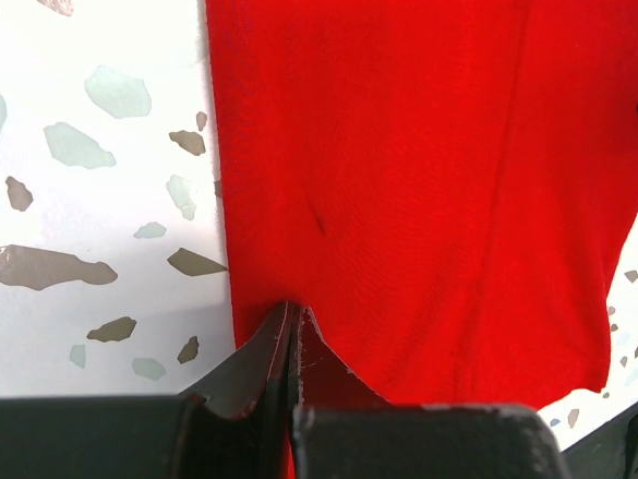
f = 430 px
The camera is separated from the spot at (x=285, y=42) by 118 mm.
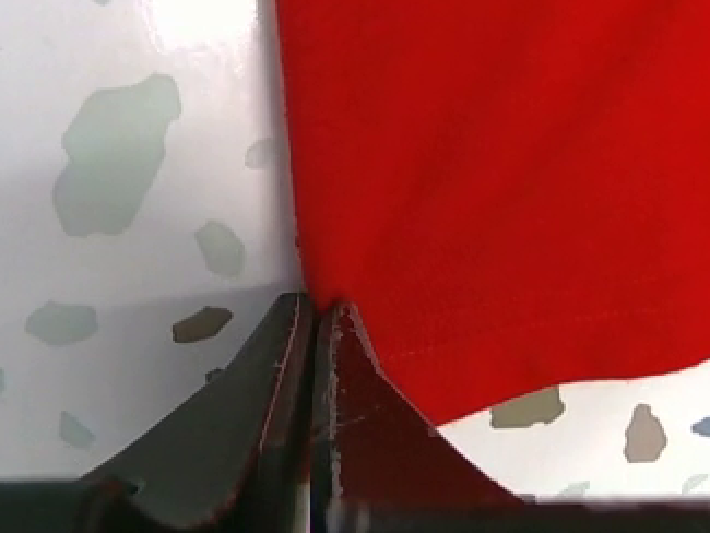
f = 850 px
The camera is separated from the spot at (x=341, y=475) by 77 mm.
